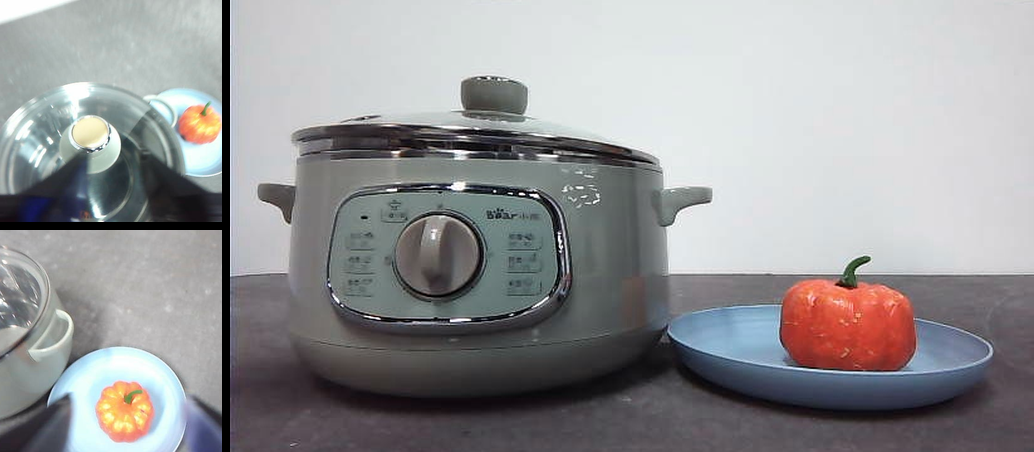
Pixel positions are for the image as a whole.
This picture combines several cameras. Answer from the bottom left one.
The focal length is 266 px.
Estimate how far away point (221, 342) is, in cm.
45.6
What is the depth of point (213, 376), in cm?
42.2
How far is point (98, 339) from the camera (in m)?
0.475
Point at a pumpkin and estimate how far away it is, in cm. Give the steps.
Location: (125, 411)
Endpoints: (115, 382), (134, 440)
Apparent size = √((134 − 115)² + (440 − 382)²) = 61 px
True size ≈ 7.9 cm
Distance = focal length × true size / apparent size = 266 × 7.9 / 61 = 34.4 cm
